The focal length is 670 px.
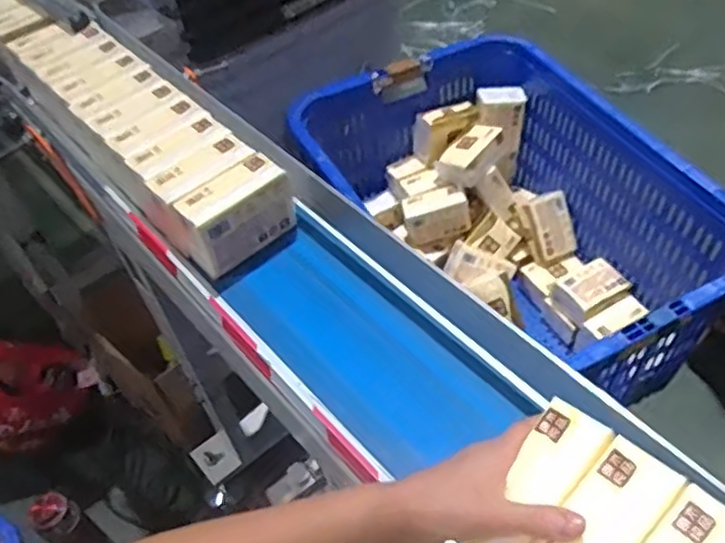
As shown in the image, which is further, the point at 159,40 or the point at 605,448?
the point at 159,40

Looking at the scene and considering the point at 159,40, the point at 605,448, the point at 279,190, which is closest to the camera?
the point at 605,448

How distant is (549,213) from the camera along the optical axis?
4.175ft

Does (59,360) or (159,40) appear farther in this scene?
(59,360)

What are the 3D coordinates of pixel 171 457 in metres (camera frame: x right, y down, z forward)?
(-0.422, 0.413, 1.509)

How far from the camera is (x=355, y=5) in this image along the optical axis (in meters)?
1.56

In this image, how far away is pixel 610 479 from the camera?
0.41m

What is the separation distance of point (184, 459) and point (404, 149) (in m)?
0.83

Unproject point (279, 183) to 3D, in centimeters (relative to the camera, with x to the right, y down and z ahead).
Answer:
(-9.0, -9.6, 75.2)

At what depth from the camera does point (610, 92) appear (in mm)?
2457

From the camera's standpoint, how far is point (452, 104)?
4.394 feet

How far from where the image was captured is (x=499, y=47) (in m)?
1.27

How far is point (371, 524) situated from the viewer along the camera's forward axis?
0.42 meters

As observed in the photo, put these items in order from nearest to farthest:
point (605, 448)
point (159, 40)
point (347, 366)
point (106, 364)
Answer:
point (605, 448), point (347, 366), point (159, 40), point (106, 364)

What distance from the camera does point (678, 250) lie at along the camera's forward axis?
43.03 inches

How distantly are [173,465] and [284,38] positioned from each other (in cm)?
95.9

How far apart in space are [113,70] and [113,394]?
30.18 inches

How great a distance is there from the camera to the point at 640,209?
45.05 inches

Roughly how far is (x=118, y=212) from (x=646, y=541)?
2.334ft

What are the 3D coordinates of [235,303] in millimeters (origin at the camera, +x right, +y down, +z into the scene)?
(-144, 37, 777)

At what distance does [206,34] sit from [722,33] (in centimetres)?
193.4

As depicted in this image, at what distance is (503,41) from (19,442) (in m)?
1.26
